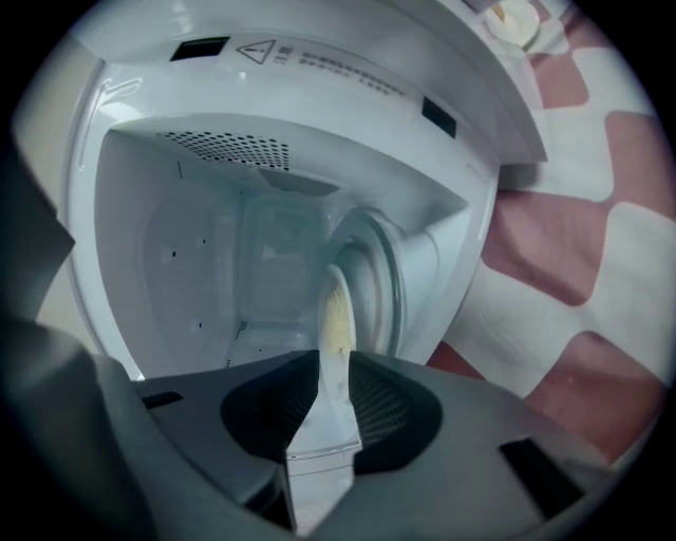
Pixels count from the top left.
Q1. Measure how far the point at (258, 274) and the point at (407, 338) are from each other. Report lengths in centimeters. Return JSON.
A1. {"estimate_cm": 28.3}

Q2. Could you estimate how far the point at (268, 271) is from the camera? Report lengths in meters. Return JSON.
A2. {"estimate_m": 0.301}

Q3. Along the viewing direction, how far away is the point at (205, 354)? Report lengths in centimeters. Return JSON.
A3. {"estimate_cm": 16.8}

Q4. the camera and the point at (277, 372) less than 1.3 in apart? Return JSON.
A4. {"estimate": false}

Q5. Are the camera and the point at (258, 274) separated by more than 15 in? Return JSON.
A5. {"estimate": false}

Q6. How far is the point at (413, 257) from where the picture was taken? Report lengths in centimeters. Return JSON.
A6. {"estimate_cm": 11.0}

